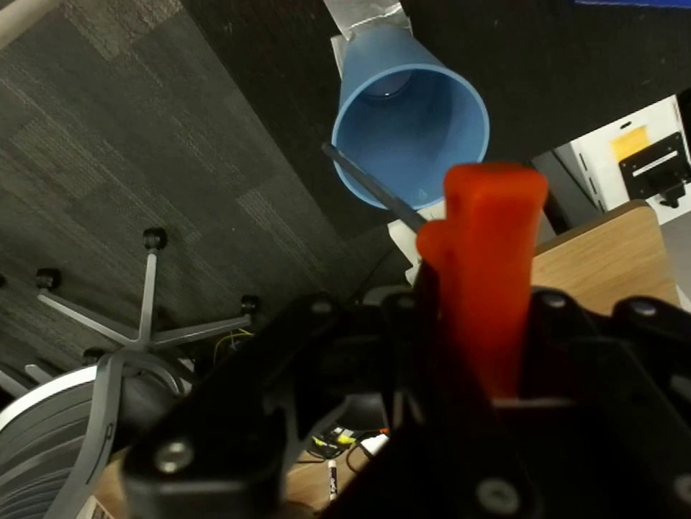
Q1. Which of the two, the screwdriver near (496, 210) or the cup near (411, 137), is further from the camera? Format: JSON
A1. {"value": "cup"}

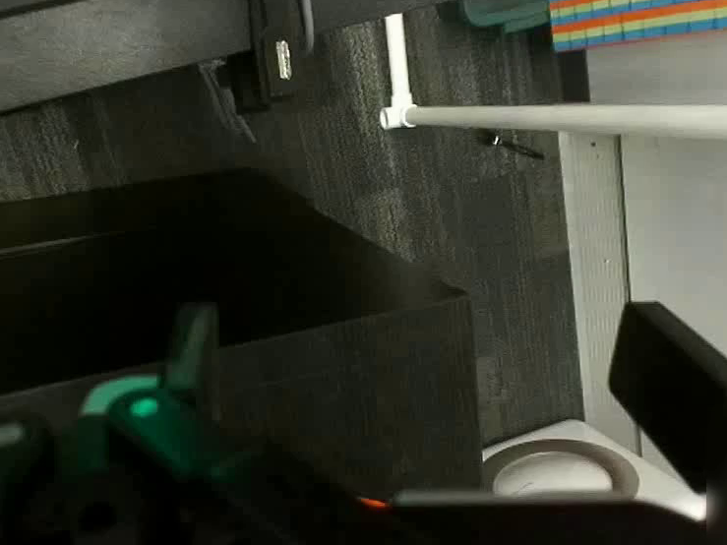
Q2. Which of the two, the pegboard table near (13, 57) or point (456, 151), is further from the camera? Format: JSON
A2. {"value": "point (456, 151)"}

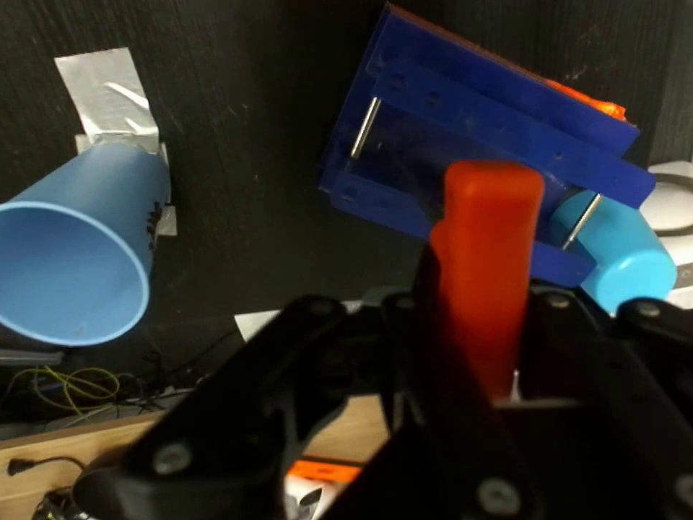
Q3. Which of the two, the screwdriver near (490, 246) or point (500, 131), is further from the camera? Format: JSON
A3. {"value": "point (500, 131)"}

